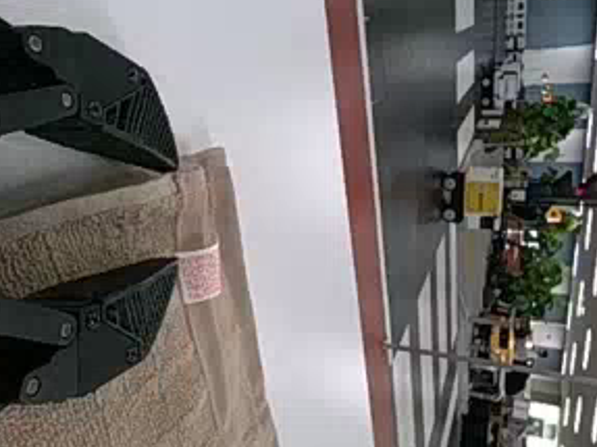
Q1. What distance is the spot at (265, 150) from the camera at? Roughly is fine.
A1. Depth: 0.30 metres.

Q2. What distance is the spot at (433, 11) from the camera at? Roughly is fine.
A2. Depth: 4.44 metres.

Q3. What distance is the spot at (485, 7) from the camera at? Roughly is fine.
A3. Depth: 7.96 metres.

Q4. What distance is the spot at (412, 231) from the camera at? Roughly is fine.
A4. Depth: 4.21 metres.

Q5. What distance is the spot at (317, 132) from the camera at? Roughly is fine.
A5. Depth: 0.37 metres.

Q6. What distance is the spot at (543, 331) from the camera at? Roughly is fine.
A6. Depth: 12.36 metres.

